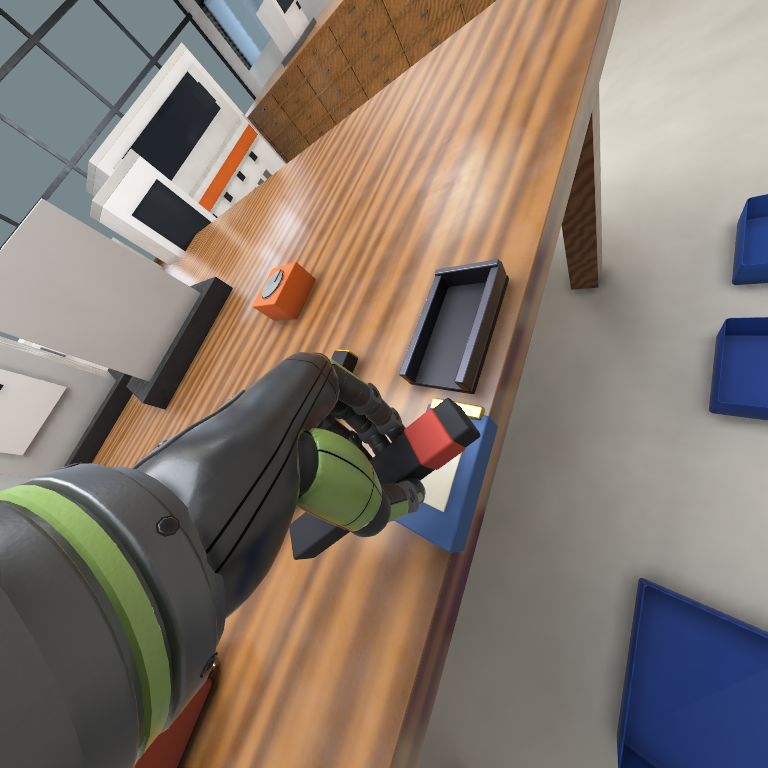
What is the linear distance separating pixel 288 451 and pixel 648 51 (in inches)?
98.76

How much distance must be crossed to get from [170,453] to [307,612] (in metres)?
0.31

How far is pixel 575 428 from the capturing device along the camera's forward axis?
37.03 inches

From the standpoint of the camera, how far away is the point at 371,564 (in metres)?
0.27

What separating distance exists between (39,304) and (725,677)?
5.823ft

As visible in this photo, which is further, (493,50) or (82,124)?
(82,124)

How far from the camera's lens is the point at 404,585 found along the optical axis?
0.807 feet

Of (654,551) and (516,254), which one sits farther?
(654,551)

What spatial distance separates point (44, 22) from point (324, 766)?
22.376 feet

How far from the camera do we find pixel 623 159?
1.23m

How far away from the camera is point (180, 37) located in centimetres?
422.6

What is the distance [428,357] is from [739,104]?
1785mm

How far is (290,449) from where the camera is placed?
0.284 feet

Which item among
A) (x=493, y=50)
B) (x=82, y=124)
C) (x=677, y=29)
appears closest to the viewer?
(x=493, y=50)

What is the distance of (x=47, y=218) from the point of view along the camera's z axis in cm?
66.6

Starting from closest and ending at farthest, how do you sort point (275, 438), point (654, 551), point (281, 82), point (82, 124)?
point (275, 438)
point (654, 551)
point (281, 82)
point (82, 124)

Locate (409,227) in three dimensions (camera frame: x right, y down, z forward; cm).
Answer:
(4.3, -26.1, 46.5)

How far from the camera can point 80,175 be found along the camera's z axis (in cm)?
367.5

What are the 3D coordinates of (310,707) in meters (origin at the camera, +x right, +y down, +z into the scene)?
(-0.066, 0.292, 0.252)

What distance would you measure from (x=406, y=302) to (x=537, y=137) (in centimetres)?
27.6

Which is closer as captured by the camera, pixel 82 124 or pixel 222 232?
pixel 222 232

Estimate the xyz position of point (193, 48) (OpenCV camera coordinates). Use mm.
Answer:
(-2976, -5241, 4353)

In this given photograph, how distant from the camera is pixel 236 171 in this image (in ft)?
10.70
